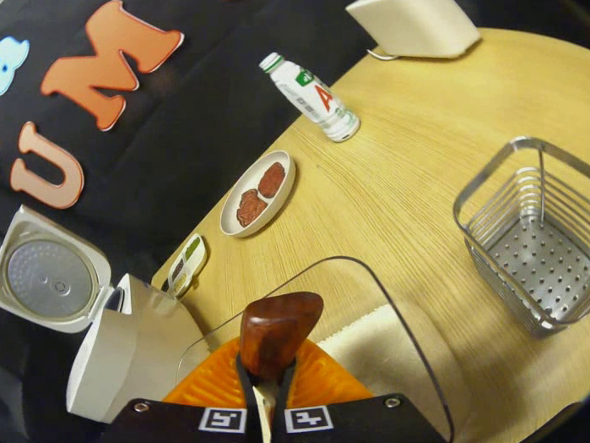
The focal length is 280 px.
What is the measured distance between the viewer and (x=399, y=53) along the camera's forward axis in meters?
0.379

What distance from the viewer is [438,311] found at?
6.98 inches

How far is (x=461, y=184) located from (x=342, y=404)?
0.232m

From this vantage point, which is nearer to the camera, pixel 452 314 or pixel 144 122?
pixel 452 314

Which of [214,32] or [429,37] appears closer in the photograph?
[429,37]

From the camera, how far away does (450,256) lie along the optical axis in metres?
0.196

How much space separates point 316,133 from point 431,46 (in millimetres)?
297

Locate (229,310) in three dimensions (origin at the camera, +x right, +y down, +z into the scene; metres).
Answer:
(-0.096, 0.154, 0.376)

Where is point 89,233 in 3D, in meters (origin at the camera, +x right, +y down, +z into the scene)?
(-0.742, 0.058, 0.768)

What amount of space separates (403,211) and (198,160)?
63.4 centimetres

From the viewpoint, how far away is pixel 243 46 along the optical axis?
0.540 meters

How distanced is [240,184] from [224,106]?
0.895ft

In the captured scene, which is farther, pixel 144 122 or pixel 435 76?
pixel 144 122

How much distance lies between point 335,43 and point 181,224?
814mm

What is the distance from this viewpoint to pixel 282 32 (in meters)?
0.536

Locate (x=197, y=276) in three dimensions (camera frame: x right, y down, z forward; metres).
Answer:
(-0.205, 0.134, 0.536)

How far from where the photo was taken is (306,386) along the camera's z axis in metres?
0.089

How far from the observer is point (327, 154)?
1.404 ft

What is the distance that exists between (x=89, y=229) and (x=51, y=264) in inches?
21.12

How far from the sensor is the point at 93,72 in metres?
0.447

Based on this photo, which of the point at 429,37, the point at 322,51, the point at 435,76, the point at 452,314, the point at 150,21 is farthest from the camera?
the point at 322,51

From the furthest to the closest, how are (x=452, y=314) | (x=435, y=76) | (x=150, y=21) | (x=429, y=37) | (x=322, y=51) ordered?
(x=322, y=51)
(x=150, y=21)
(x=435, y=76)
(x=429, y=37)
(x=452, y=314)

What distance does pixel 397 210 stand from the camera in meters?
0.265
